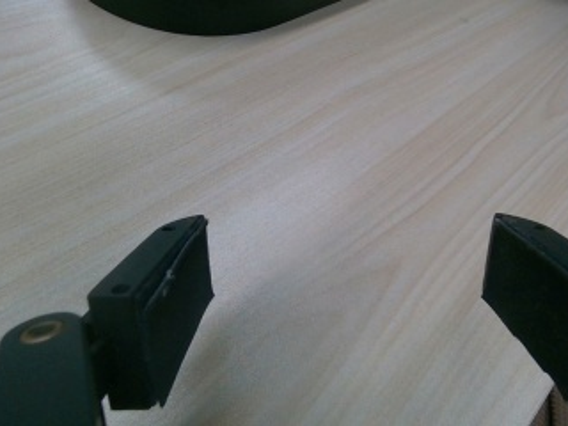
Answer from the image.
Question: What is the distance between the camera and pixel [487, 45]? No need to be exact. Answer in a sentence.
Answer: The estimated depth of pixel [487, 45] from the camera is 0.23 m.

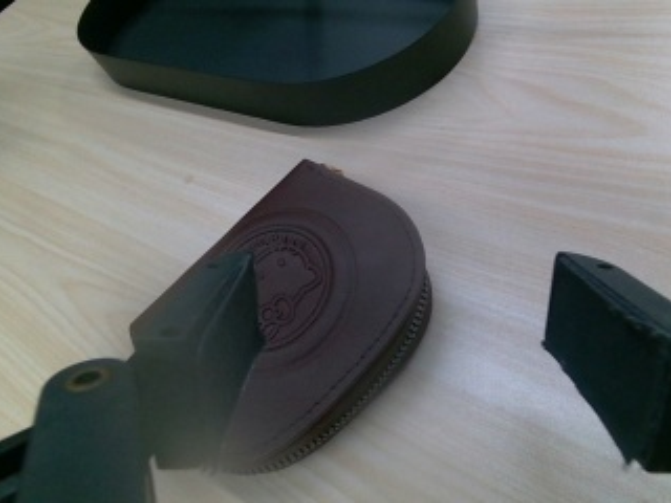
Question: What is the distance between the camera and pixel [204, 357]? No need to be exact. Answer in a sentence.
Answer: The estimated depth of pixel [204, 357] from the camera is 0.07 m.

